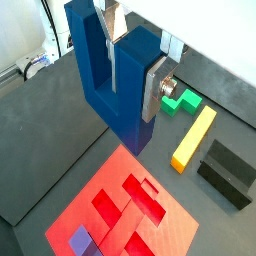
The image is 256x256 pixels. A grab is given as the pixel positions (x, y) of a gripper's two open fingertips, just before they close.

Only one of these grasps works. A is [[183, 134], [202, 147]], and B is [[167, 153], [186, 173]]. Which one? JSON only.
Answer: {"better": "A", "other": "off_balance"}

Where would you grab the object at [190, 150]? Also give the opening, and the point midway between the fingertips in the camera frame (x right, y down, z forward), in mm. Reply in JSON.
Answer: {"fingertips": [[185, 132], [202, 147]], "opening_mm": 59, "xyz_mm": [212, 25, 482]}

